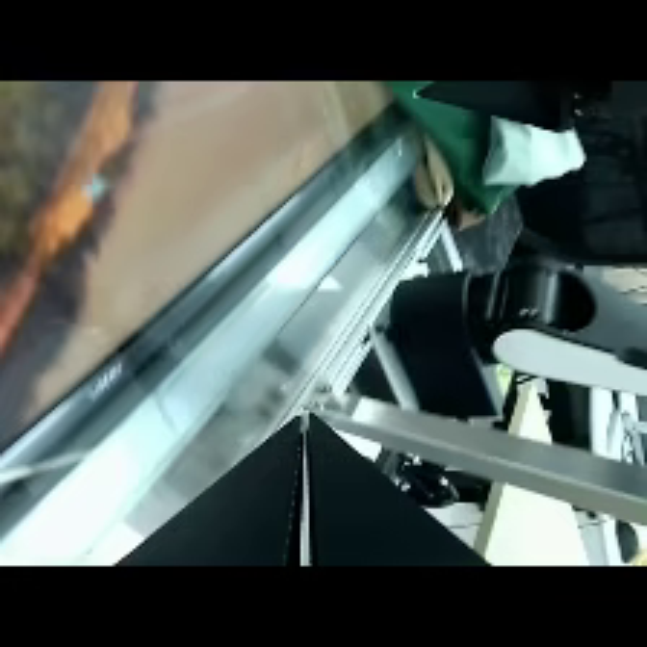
Q1. Tell me: the surface at (x=163, y=391) or the surface at (x=36, y=267), which is nearer the camera?
A1. surface at (x=36, y=267)

Q2. Say the depth of the surface at (x=538, y=238). Answer in cm. No need to be exact. Just the number.
A2. 151

Q3. What distance is the surface at (x=148, y=163) from the camera at, in cm? No need to be exact. Just the number.
A3. 43

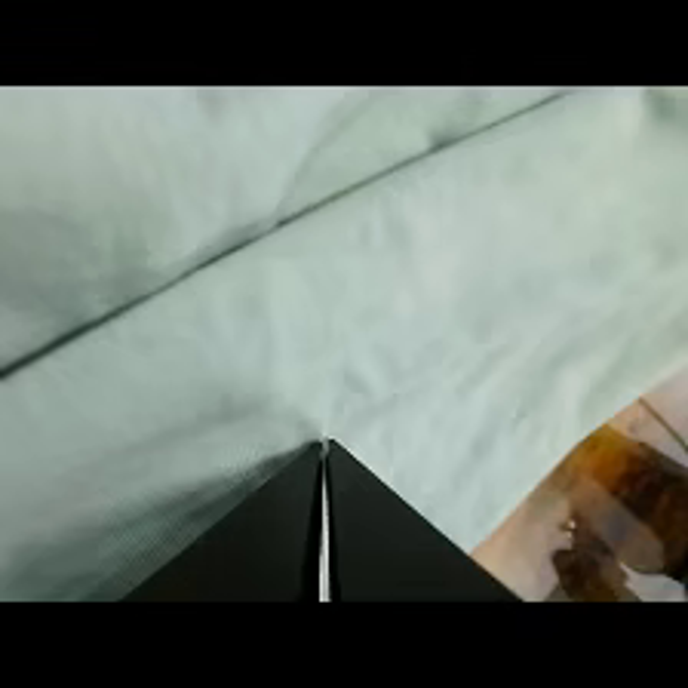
Q4. Say the depth of the surface at (x=314, y=179). Answer in cm. No need to be exact. Just the number.
A4. 15

